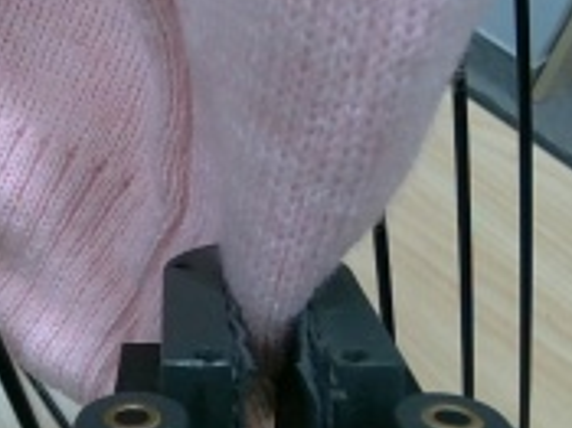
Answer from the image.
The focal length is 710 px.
Order the point at (567,106) and the point at (259,76) by distance to the camera: which is closest?
(a) the point at (259,76)
(b) the point at (567,106)
(a)
Distance of the point at (364,253) from the lens?
(a) 8 in
(b) 5 in
(c) 14 in
(c)
In the actual world, the point at (259,76) is how far from the point at (491,387)?
(a) 7 in
(b) 4 in
(c) 11 in
(d) 17 in
(c)
